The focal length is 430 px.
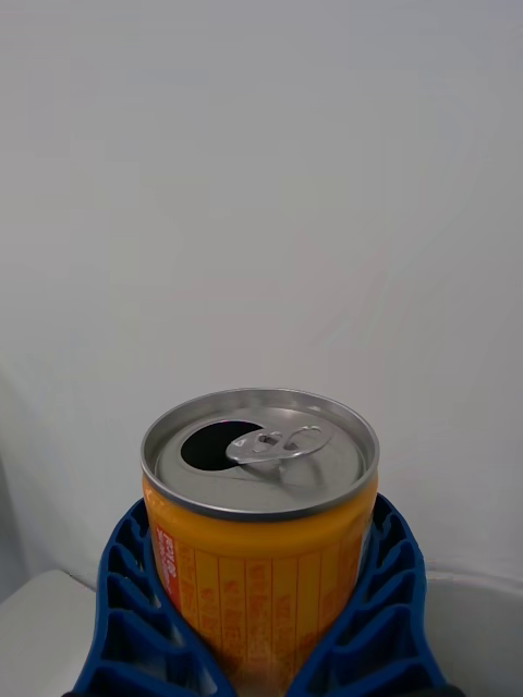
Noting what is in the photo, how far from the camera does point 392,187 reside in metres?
0.185

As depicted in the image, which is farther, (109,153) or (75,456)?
(75,456)

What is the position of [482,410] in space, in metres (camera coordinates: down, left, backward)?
(0.028, -0.103, -0.198)

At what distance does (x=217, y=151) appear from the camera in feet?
0.750

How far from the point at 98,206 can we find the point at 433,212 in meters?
0.228

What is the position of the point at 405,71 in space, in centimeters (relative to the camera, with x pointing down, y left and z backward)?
(-10.9, -5.7, -16.5)

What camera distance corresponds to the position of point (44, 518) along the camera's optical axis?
64.4 cm

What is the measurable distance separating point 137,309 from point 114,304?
0.091ft

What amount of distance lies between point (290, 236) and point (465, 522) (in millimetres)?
178

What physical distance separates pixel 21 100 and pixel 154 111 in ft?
0.448

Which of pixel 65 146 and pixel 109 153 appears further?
pixel 65 146

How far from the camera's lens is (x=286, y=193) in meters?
0.215

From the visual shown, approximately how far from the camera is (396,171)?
0.182 meters

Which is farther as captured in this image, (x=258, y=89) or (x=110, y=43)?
(x=110, y=43)

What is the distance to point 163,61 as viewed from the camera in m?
0.225

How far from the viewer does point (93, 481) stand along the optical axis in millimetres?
493

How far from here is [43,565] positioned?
738mm
